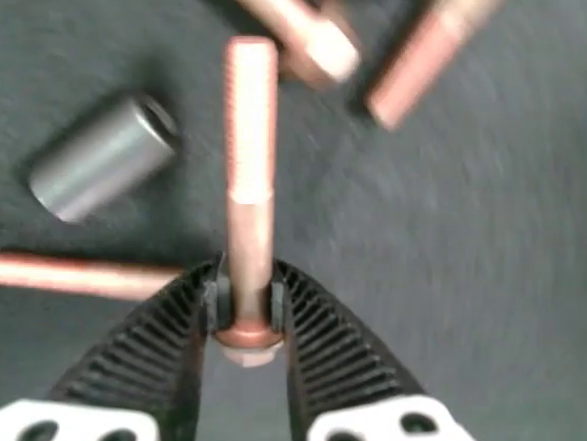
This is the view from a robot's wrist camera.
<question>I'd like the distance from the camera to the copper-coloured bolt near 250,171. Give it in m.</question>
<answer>0.102</answer>
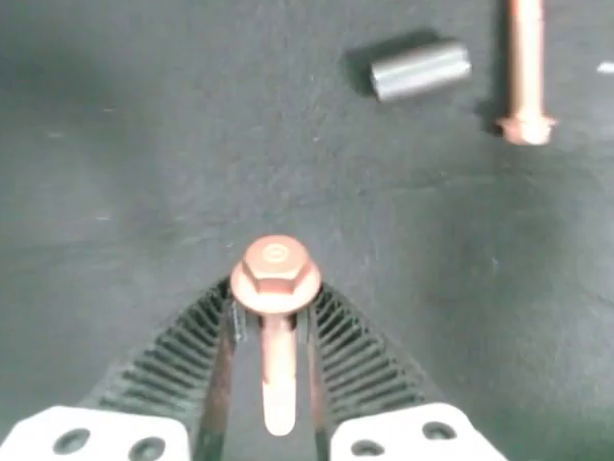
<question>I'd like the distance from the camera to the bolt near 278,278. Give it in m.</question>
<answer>0.108</answer>
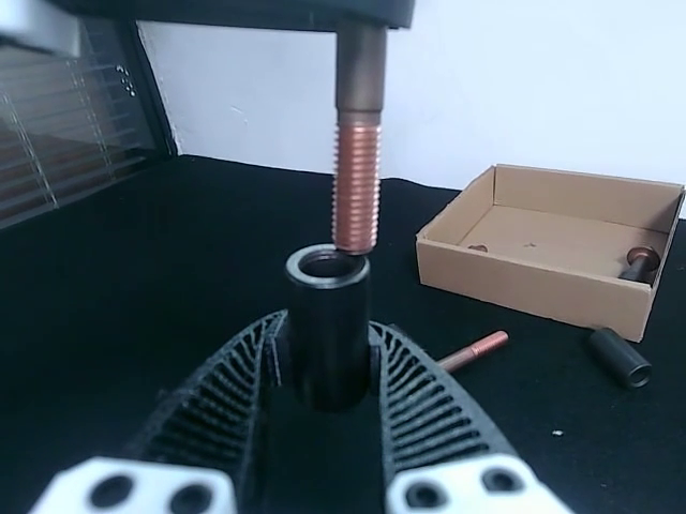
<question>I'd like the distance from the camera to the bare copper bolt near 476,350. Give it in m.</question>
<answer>0.300</answer>
